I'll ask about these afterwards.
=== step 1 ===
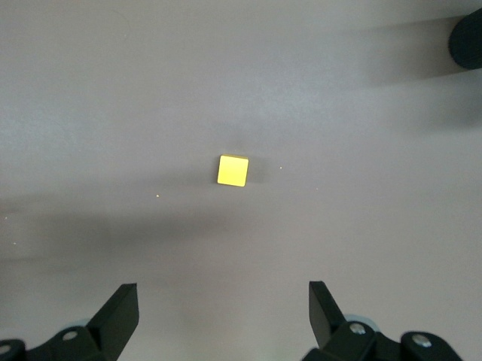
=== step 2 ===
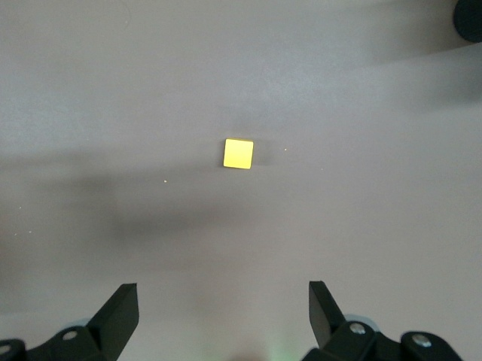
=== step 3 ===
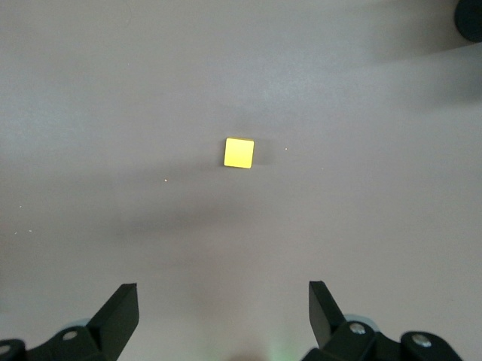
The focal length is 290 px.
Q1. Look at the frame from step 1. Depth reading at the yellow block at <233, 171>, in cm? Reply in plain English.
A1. The distance between the lens and the yellow block at <233, 171> is 51.1 cm.

